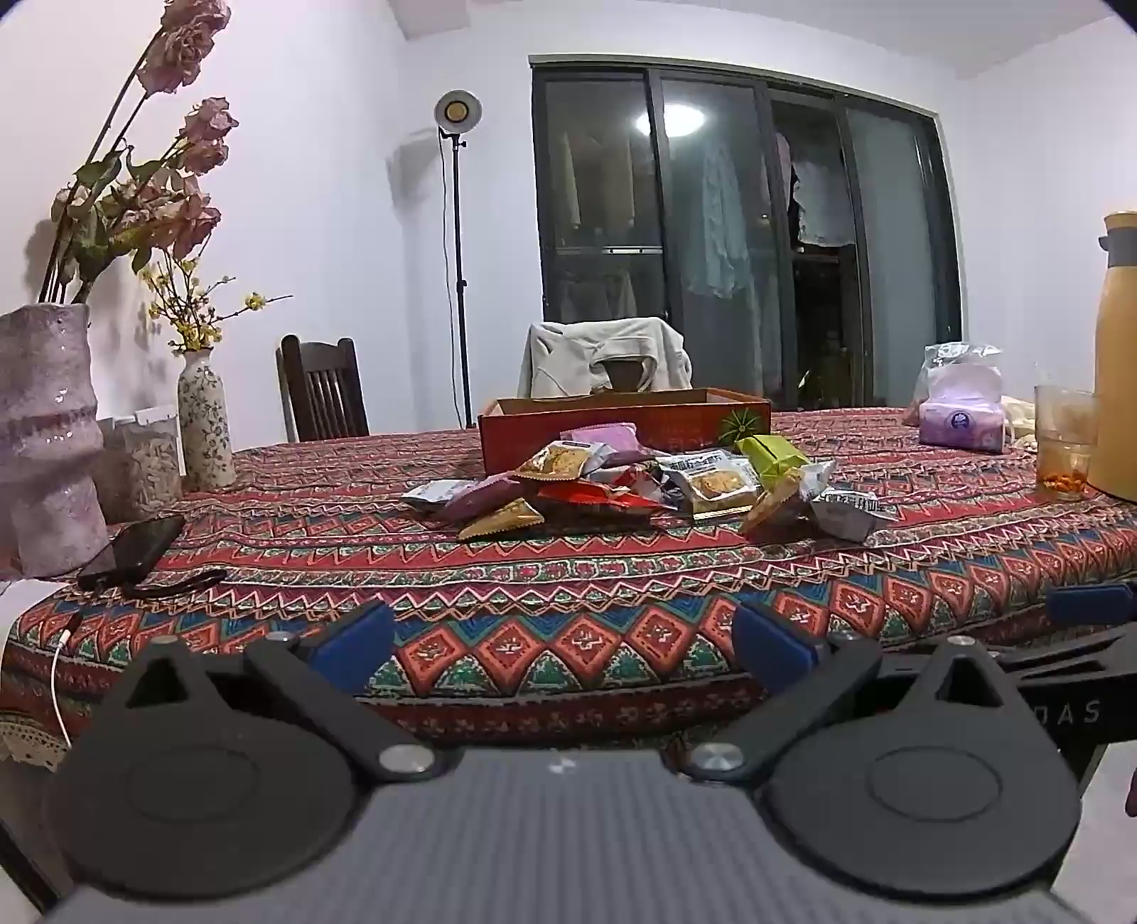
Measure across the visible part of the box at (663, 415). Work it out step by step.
True size ≈ 32.1 cm
Opposite edges: (480, 438), (769, 403)
Size in the image = √((769 − 480)² + (438 − 403)²) = 291 px
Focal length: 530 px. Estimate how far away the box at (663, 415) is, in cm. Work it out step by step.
Depth = focal length × true size ÷ size in the image = 530 × 32.1 ÷ 291 = 58.5 cm
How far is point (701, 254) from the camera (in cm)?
253.3
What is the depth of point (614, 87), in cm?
206.3
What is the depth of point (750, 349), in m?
2.712
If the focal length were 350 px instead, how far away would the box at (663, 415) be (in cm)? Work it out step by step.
Depth = focal length × true size ÷ size in the image = 350 × 32.1 ÷ 291 = 38.6 cm
